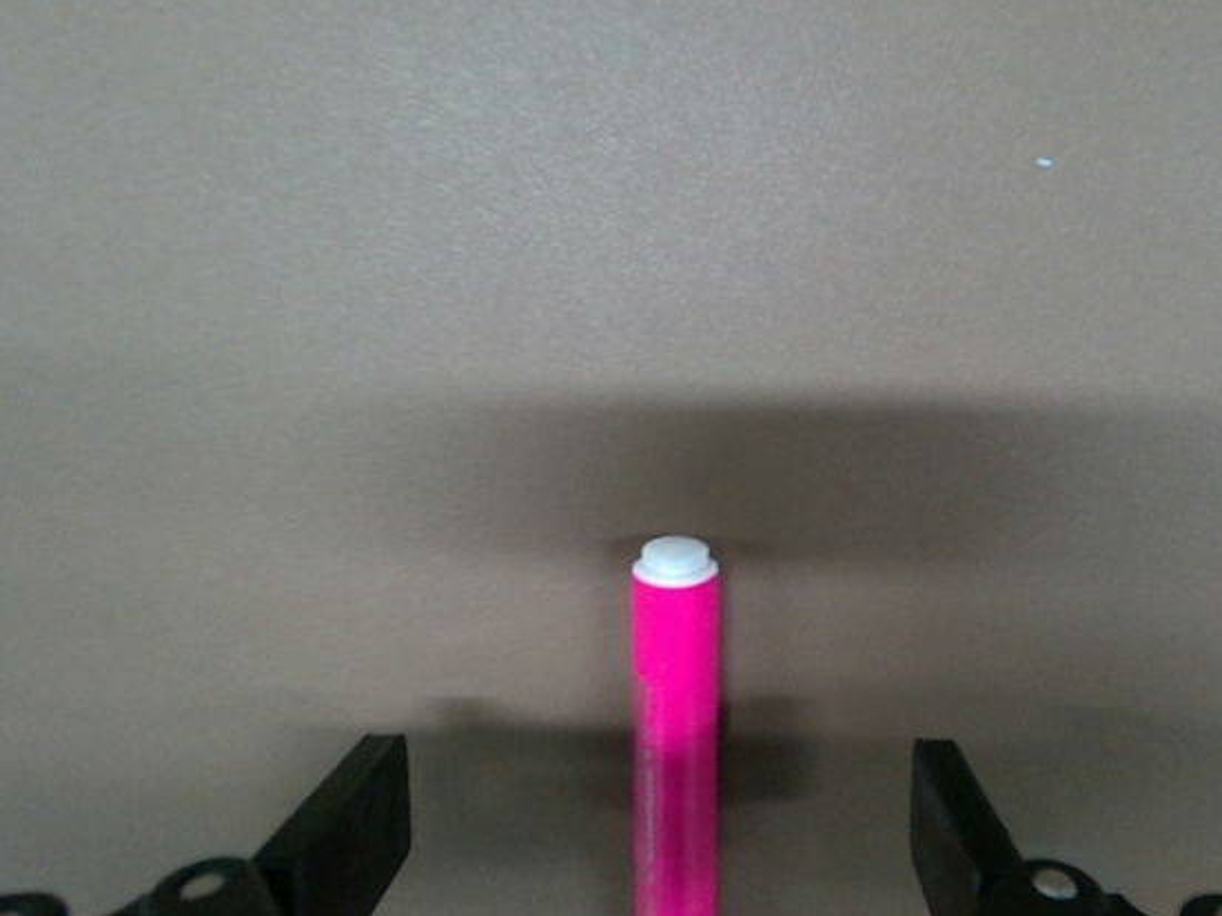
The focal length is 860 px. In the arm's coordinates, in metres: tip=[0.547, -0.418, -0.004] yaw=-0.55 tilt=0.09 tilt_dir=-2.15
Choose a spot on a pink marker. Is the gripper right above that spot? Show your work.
Pink marker: pixel (673, 577)
Going straight down, the gripper lands at: (662, 758)
Gap right in the image: about 0.003 m
Gap up in the image: about 0.039 m
Image right, in the arm's axes = (cos(yaw), sin(yaw)) = (cos(-0.55), sin(-0.55)) = (0.853, -0.523)
Image up, in the arm's axes = (-sin(yaw), cos(yaw)) = (0.523, 0.853)
Move = gap right * image right + gap up * image up = 0.003 * (0.853, -0.523) + 0.039 * (0.523, 0.853) = (0.023, 0.032) m
Goal = tip + move = (0.547, -0.418) + (0.023, 0.032) = (0.570, -0.386) m
Distance to move = sqrt(0.023^2 + 0.032^2) = 0.039 m
Lined up (within 0.02 m)? 0.039 >= 0.02, so no
